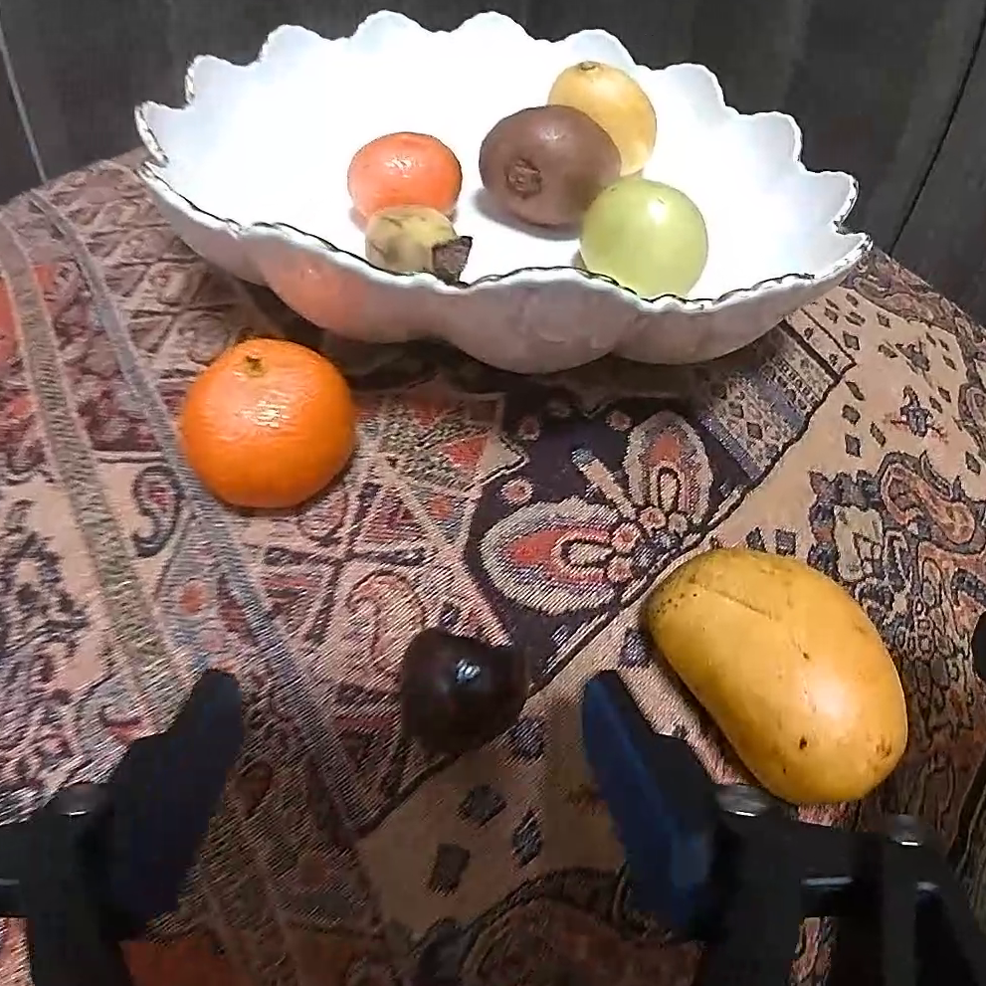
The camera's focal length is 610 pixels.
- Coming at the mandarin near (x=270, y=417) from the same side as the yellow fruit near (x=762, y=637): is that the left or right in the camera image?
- right
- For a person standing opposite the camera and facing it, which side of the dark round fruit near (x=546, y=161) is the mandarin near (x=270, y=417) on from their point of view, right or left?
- right
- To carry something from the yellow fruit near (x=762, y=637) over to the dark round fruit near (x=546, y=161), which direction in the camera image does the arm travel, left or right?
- left
